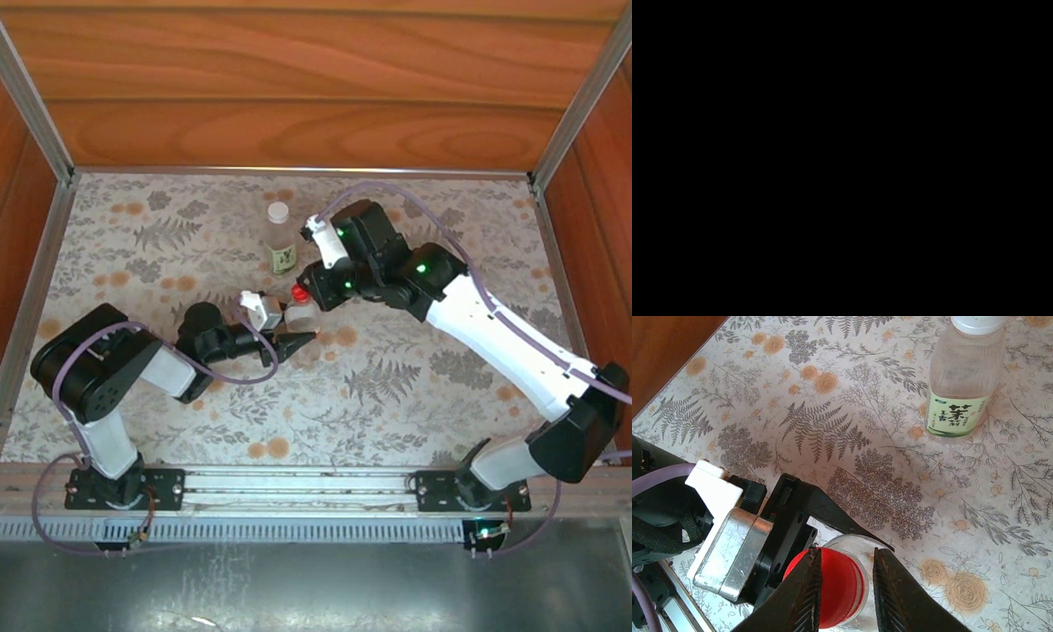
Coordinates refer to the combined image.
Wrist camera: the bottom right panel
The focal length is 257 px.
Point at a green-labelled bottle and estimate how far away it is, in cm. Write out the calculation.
Pixel: (961, 378)
Endpoints: (930, 372), (999, 378)
Size in the image = √((999 - 930)² + (378 - 372)²) = 69 px
Physical size ≈ 5.9 cm
Depth = focal length × physical size / size in the image = 257 × 5.9 / 69 = 22.0 cm
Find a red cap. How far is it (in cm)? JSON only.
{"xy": [839, 586], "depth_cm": 9.8}
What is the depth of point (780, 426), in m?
0.425
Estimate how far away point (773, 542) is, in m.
0.185
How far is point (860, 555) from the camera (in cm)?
17.2
